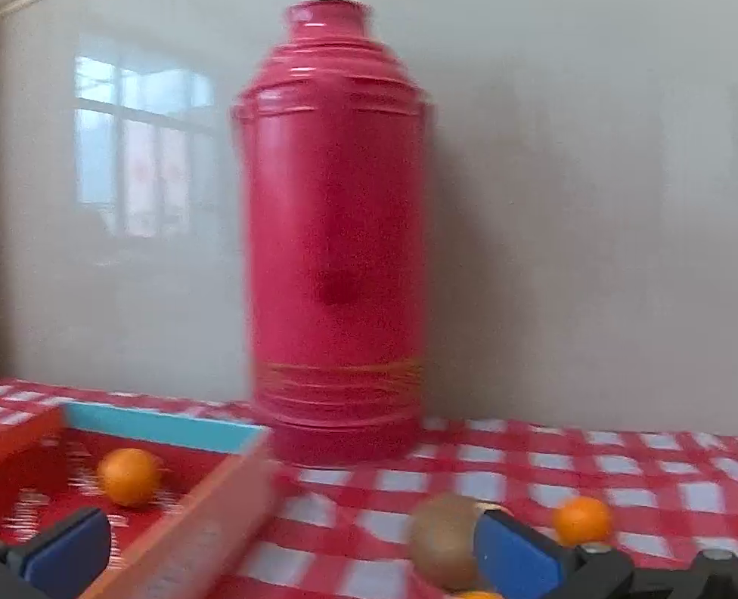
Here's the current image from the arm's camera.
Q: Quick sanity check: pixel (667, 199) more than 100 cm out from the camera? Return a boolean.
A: False
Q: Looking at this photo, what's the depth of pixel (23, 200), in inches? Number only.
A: 25.6
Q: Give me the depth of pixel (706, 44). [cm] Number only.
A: 45.8
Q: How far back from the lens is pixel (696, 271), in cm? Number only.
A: 48.8
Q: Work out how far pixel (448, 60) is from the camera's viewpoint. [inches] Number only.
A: 20.5
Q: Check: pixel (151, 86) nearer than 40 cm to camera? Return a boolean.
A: False
